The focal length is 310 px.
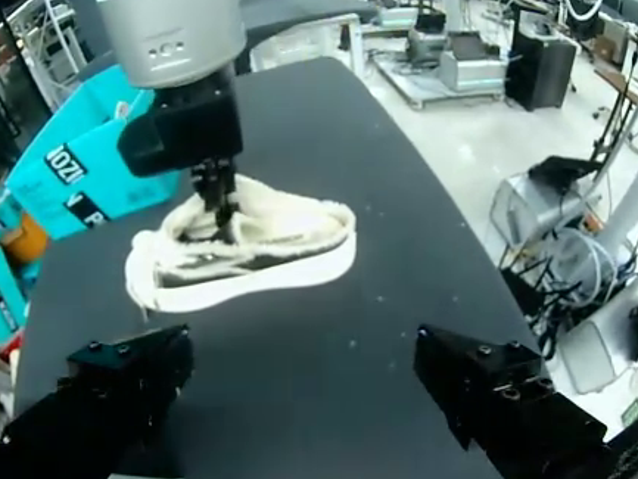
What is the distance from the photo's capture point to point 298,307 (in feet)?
1.024

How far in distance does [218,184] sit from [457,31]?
1.973m

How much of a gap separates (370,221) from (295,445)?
25.6cm

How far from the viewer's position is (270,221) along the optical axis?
0.320m

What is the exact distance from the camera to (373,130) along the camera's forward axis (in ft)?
1.558

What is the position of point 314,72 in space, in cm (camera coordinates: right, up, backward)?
(-0.6, 38.2, -64.6)

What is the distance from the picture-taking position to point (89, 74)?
41.62 inches

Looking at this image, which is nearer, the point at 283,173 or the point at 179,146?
the point at 179,146

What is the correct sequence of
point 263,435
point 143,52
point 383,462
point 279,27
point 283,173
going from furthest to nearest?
point 279,27, point 283,173, point 263,435, point 383,462, point 143,52

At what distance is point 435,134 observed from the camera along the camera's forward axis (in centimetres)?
160.9

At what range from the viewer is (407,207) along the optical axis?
0.371 metres

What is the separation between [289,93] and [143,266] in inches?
18.22

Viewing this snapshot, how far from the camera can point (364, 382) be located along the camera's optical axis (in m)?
0.258

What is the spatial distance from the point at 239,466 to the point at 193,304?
17.9 cm

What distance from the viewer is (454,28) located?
5.348 ft

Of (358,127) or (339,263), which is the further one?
(358,127)

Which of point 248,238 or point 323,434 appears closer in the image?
point 323,434

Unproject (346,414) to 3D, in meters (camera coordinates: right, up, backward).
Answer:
(0.026, -0.154, -0.242)

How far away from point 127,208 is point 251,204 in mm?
258

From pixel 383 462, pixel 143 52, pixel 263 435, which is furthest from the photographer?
pixel 263 435

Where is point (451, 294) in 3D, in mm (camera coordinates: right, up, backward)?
(136, -57, -296)

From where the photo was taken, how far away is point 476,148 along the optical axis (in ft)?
4.947

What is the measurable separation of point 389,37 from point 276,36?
2.202 metres
